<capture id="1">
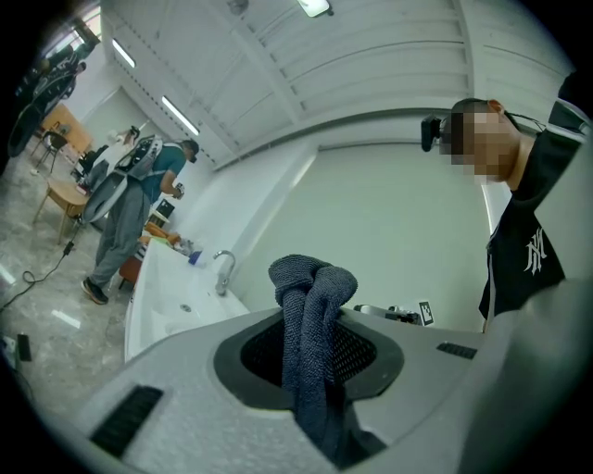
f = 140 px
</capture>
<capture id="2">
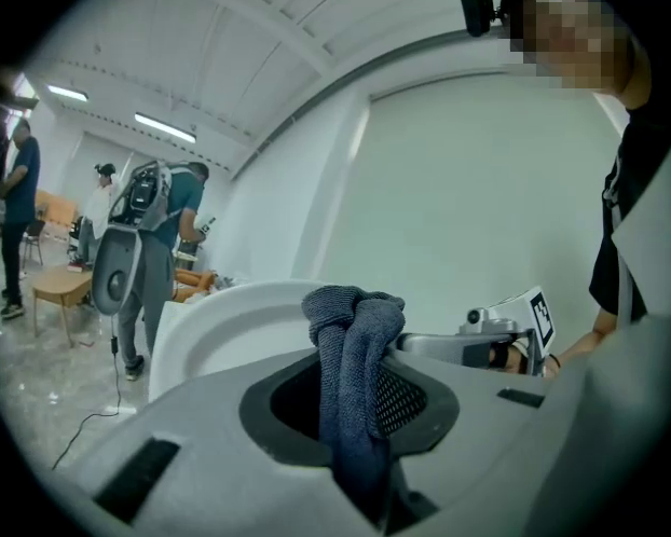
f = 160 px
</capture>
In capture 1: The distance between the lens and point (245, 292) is 95.6 centimetres.
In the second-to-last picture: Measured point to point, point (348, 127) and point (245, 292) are 190.8 centimetres apart.
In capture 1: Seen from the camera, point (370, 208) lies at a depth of 86.4 centimetres.
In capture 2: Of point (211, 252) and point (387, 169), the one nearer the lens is point (387, 169).
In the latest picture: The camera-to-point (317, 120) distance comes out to 112.6 centimetres.
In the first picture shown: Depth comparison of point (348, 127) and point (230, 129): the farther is point (230, 129).
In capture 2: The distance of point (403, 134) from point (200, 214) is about 454.2 centimetres.
